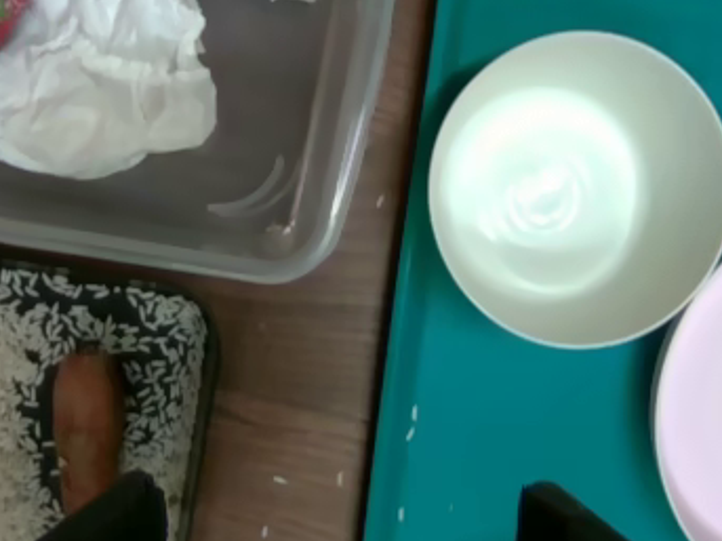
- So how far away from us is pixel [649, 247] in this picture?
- 29.7 cm
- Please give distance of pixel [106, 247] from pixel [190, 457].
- 13.3 cm
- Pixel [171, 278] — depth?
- 29.3 cm
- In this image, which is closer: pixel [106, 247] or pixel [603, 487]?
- Pixel [106, 247]
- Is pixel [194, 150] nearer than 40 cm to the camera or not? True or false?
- True
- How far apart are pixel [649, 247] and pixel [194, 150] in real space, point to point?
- 19.8 cm
